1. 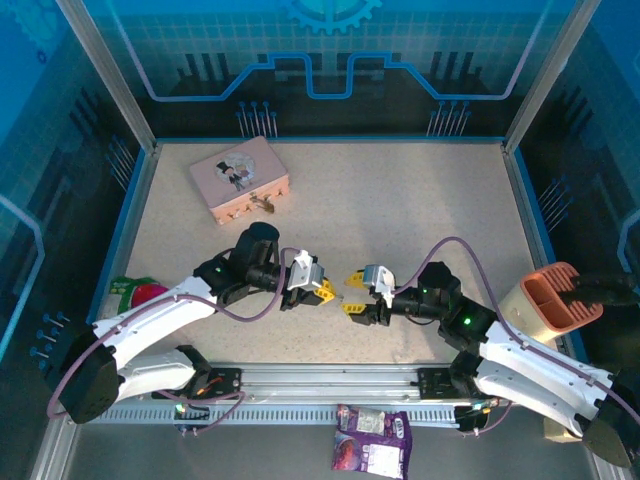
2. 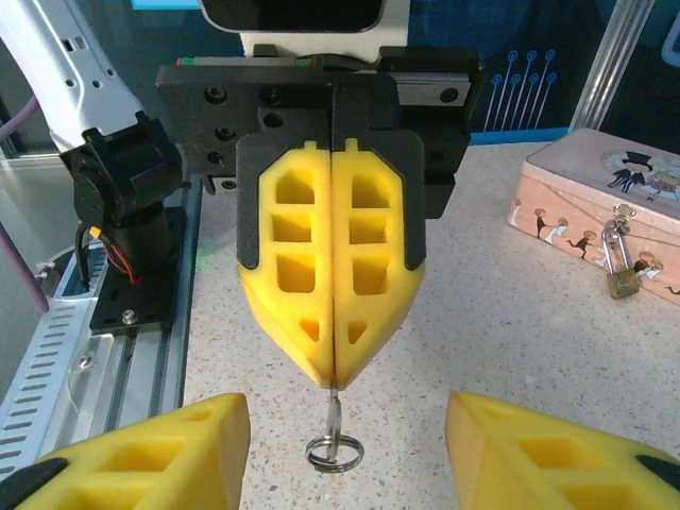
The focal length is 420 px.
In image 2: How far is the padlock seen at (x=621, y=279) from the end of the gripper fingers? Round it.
0.44 meters.
